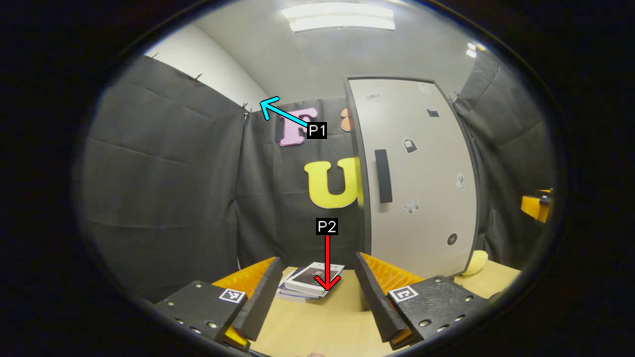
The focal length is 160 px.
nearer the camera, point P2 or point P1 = point P2
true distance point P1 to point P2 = 98.6 inches
